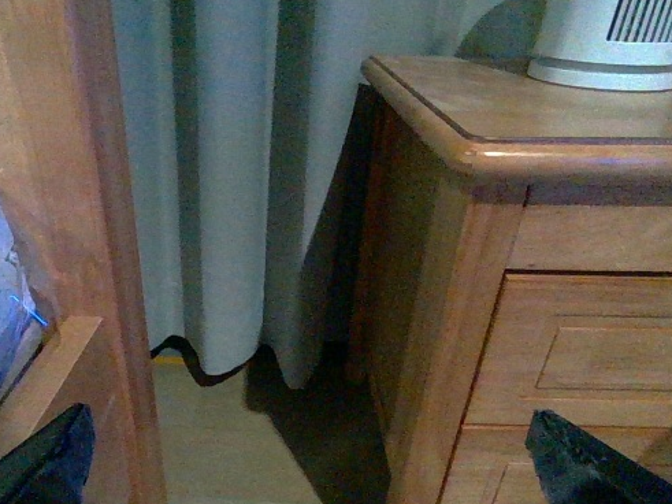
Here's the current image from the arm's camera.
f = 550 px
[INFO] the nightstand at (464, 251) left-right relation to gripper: Right.
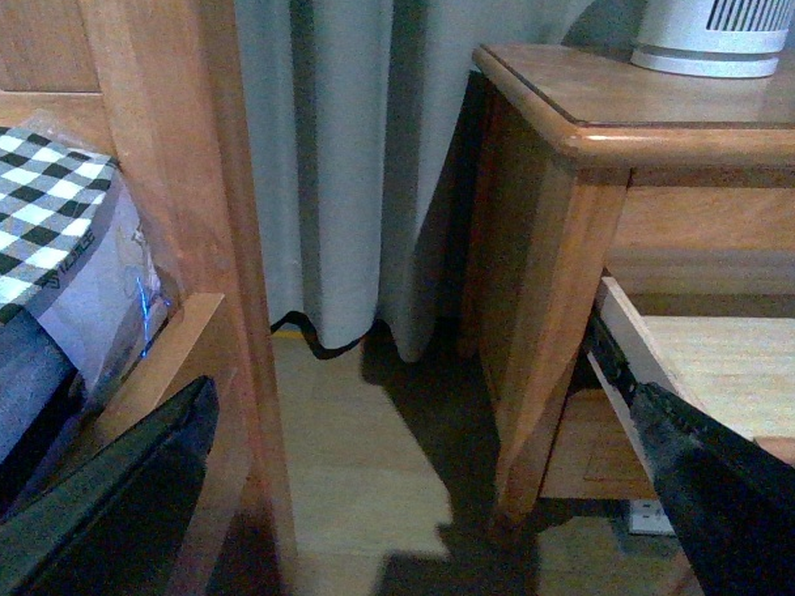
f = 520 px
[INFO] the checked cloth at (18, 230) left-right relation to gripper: Left.
